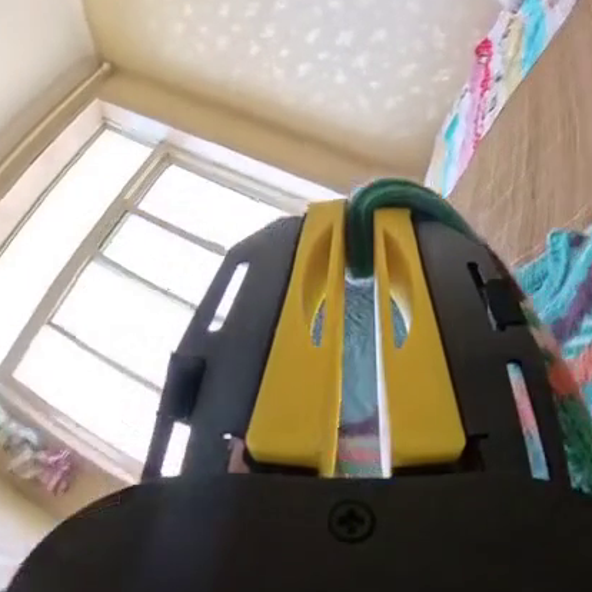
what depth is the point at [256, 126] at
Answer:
The point at [256, 126] sits about 2.59 metres away.
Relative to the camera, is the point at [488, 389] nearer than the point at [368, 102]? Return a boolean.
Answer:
True
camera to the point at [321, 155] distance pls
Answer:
Somewhere near 2.49 metres.
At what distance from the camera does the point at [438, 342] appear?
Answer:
It's 0.08 metres away.
